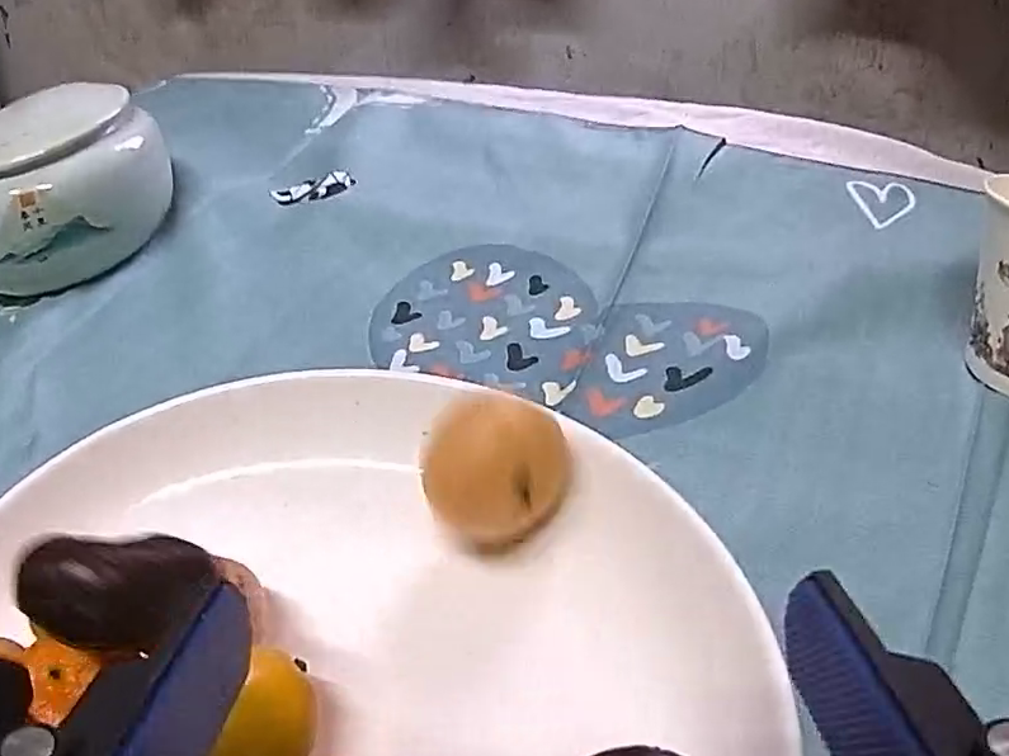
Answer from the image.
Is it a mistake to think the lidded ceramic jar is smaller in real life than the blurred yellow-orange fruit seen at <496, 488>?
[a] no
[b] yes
[b] yes
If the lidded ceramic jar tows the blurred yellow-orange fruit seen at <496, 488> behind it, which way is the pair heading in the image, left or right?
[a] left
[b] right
[a] left
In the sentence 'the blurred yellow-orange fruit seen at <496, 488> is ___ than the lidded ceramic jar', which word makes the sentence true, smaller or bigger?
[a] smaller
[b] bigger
[a] smaller
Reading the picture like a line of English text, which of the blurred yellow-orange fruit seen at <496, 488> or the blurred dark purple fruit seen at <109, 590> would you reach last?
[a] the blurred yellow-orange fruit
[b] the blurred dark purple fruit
[a] the blurred yellow-orange fruit
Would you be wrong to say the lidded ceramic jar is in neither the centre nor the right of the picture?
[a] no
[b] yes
[a] no
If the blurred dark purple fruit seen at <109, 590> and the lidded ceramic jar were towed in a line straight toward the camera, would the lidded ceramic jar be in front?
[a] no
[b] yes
[a] no
